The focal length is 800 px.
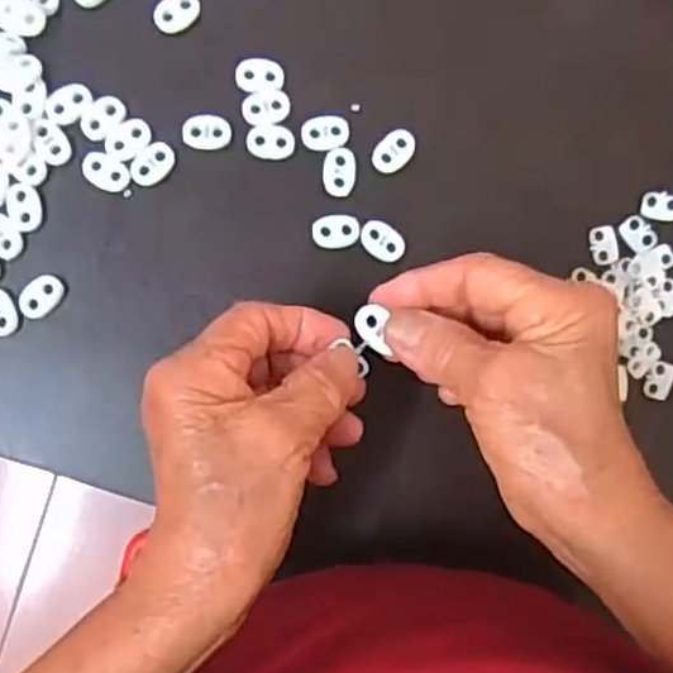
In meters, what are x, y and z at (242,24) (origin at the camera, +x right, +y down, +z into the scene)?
(-0.046, -0.148, 0.393)

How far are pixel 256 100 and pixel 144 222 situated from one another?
0.259 ft

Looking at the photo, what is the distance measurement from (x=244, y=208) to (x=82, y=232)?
0.258 ft

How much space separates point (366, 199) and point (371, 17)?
0.087 meters

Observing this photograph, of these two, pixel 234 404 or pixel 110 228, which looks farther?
pixel 110 228

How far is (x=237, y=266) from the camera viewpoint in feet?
1.292

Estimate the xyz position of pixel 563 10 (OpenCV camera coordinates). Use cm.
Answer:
(11.0, -15.8, 40.8)

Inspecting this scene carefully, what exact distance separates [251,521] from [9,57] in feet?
0.845

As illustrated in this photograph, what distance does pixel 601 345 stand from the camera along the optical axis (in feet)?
0.896

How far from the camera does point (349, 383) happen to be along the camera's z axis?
0.304m

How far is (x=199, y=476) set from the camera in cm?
26.1

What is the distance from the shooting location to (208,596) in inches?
10.04

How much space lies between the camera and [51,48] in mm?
383

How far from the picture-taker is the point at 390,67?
1.308 ft

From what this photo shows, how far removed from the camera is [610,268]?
0.405 meters

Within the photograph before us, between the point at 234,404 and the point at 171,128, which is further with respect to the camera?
the point at 171,128

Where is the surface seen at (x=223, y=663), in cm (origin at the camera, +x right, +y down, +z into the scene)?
(-4.3, 12.2, 29.1)

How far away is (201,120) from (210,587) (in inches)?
9.03

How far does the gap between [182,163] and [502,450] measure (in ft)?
0.699

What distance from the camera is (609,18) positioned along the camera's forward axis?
1.361 ft

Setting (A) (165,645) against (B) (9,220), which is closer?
(A) (165,645)
